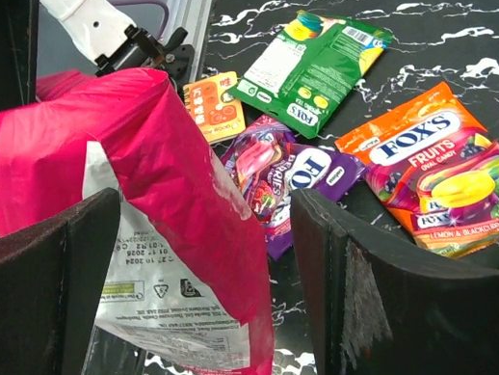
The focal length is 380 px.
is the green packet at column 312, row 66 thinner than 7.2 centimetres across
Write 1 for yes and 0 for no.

0

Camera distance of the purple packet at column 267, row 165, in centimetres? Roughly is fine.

Close to 43 centimetres.

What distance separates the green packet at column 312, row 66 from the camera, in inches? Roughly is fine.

Looks like 19 inches.

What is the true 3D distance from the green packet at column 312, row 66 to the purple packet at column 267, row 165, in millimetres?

Estimated: 144 millimetres.

